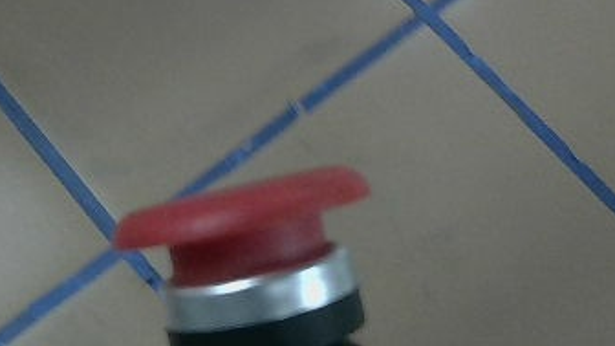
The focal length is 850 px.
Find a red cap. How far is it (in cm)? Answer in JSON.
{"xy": [255, 227], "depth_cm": 13.7}
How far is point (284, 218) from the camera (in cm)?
13.8
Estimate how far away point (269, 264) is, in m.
0.137
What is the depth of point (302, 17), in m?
0.531
